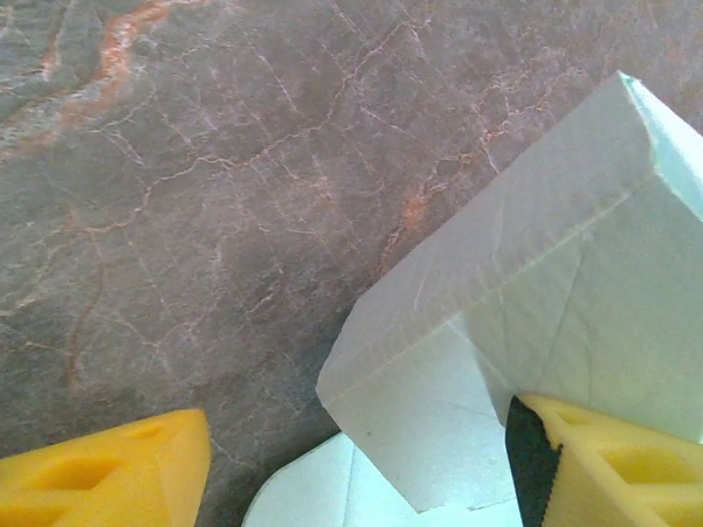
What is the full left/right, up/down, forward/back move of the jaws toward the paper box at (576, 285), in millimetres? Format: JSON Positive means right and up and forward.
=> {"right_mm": 38, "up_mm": 32, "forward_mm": 0}
